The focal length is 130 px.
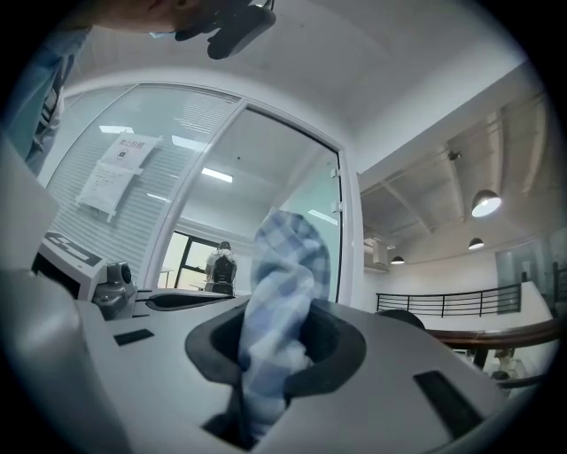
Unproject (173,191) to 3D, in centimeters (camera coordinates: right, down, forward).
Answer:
(-45.3, -14.6, 44.7)

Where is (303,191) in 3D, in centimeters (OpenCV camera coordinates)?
(22.3, -40.2, 147.0)

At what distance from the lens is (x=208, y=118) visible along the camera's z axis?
602mm

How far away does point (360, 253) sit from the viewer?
0.751 m

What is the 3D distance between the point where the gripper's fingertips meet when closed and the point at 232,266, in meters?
1.784

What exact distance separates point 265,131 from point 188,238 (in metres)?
3.217

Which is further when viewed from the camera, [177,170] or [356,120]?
[356,120]

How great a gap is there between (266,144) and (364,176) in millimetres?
1821

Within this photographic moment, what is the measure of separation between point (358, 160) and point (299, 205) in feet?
2.426

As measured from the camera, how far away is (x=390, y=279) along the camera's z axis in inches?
162.78

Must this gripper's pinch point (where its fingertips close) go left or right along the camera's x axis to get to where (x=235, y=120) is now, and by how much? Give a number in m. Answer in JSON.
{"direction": "left", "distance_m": 0.296}

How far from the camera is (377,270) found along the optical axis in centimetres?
424.6

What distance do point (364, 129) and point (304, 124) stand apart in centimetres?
70.8

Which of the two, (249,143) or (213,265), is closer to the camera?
(213,265)

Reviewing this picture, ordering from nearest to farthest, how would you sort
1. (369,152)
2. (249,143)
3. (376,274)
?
(369,152) < (249,143) < (376,274)

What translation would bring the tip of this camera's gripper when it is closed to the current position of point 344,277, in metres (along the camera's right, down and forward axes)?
(0.349, 0.232, 0.585)

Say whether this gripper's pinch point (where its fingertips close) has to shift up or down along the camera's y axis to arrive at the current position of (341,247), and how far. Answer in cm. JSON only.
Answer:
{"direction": "down", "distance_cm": 7.5}

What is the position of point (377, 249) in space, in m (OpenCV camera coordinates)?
(2.286, 0.557, 2.830)

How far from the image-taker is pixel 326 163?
115.7 cm

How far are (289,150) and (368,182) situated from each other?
1605 millimetres

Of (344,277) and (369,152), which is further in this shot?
(369,152)

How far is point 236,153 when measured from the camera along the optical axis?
234.6 centimetres

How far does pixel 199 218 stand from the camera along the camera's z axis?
2.720 meters

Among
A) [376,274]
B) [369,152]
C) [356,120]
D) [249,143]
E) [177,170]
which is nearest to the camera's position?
[177,170]

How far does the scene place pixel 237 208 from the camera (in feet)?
10.370

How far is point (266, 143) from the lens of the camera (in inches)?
82.84

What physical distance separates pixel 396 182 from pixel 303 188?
230.1 centimetres
